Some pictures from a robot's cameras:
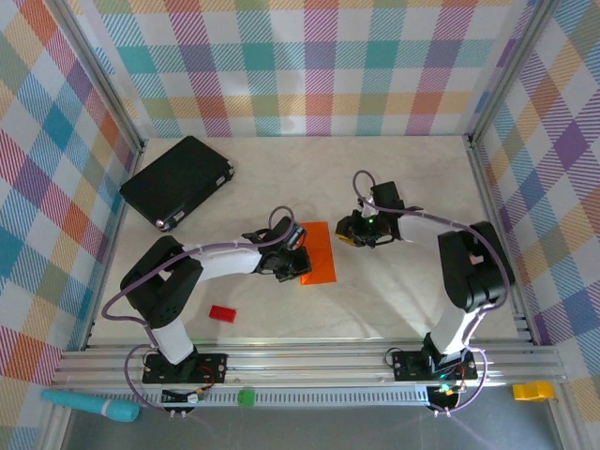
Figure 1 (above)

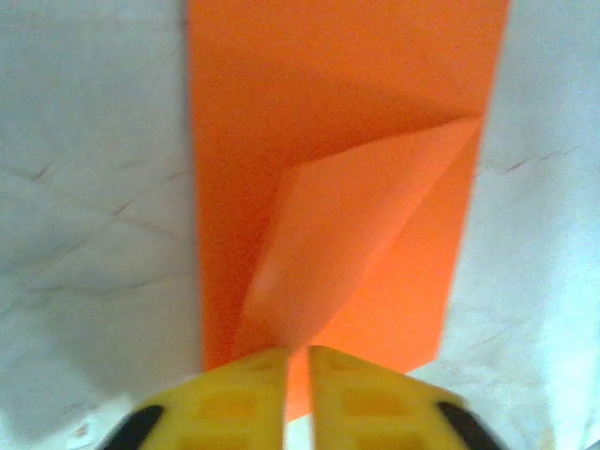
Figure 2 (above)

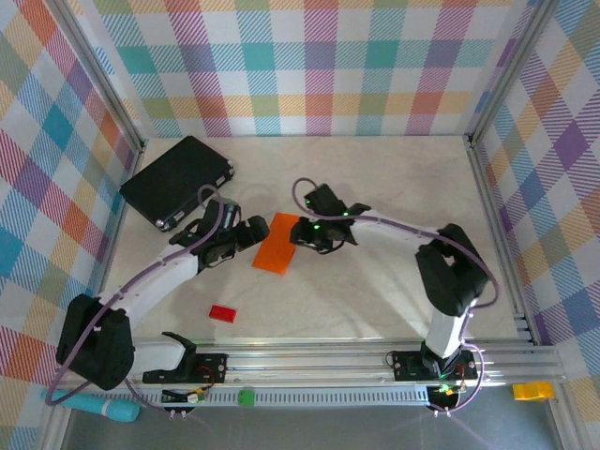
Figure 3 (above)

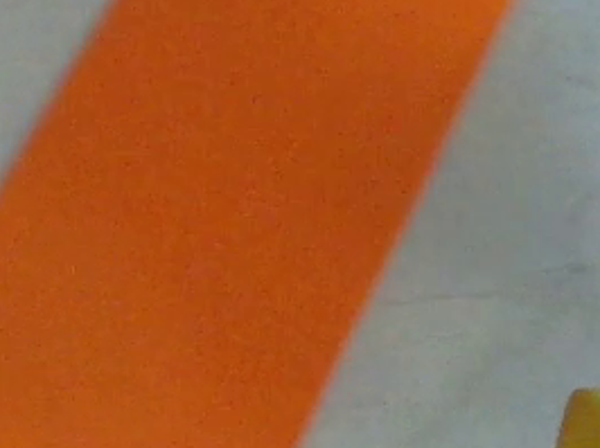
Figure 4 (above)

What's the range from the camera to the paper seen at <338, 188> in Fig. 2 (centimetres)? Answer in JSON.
{"estimate_cm": 9.8}
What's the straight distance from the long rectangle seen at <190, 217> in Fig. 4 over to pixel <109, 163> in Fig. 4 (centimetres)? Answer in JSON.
{"estimate_cm": 2.6}
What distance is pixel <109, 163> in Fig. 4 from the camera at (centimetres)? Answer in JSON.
{"estimate_cm": 20.7}
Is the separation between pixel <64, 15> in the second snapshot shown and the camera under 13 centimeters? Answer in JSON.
{"estimate": true}
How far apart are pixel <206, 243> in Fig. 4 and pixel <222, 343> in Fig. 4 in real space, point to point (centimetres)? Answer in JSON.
{"estimate_cm": 2.6}
